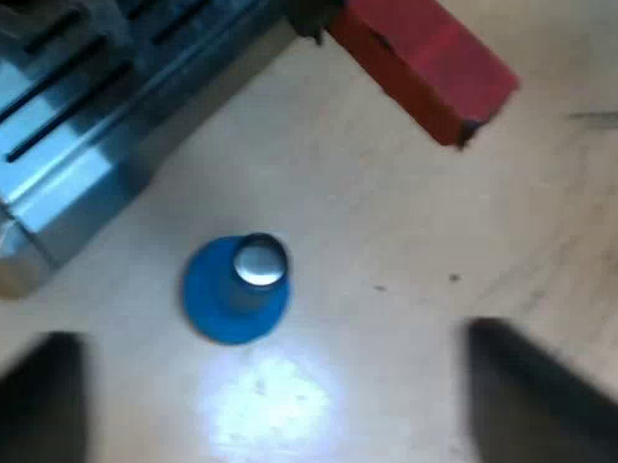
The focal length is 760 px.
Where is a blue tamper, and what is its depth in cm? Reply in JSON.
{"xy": [237, 289], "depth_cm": 29.7}
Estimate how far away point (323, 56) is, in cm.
40.3
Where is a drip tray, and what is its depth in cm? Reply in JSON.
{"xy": [36, 108], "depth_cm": 30.9}
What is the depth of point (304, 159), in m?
0.385
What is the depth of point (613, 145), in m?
0.418
